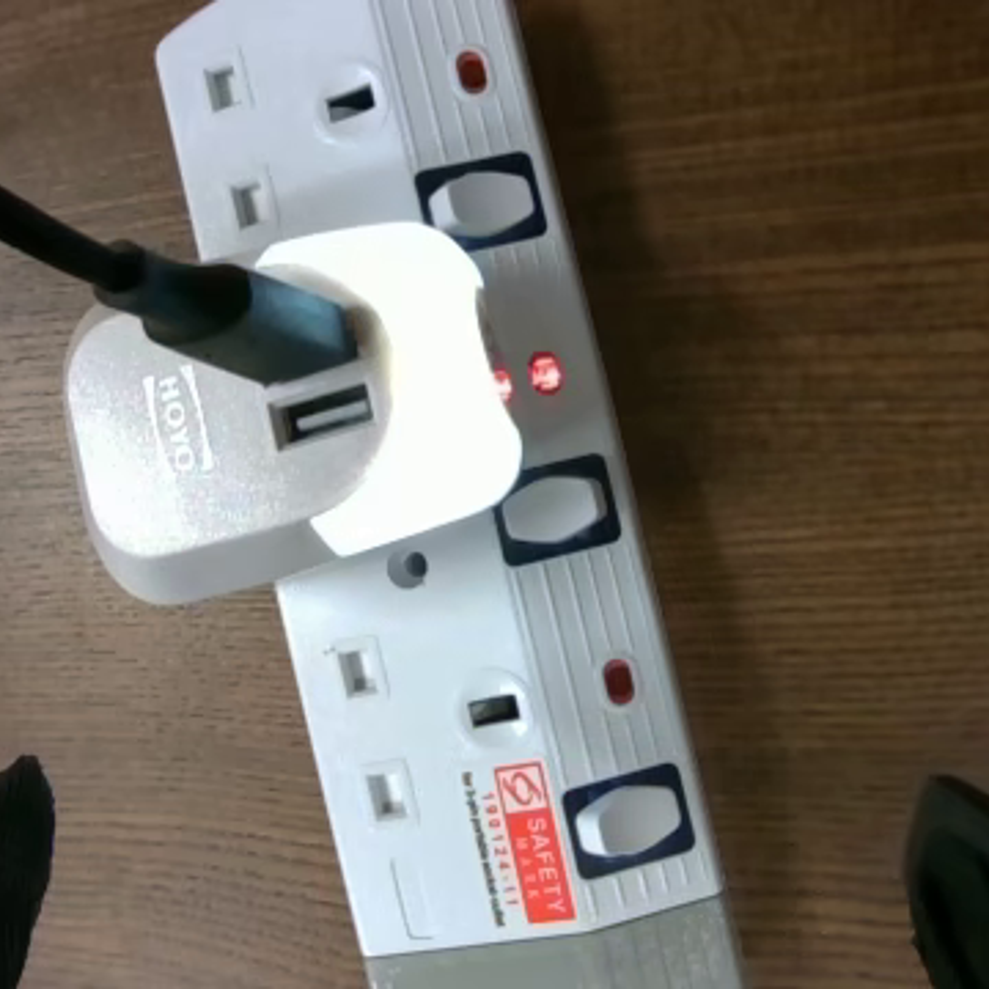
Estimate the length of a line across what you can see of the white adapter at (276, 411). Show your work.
Actual size ≈ 6.3 cm
Edge pixels: (78, 475), (481, 347)
Size in the image = √((481 − 78)² + (475 − 347)²) = 423 px
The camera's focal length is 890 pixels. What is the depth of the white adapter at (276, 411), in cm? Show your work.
Distance from the camera = focal length × actual size / size in the image = 890 × 6.3 / 423 = 13.3 cm
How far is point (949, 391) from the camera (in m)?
0.16
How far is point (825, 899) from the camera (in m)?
0.16
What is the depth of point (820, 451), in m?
0.16
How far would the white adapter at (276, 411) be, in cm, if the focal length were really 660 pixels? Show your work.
Distance from the camera = focal length × actual size / size in the image = 660 × 6.3 / 423 = 9.8 cm
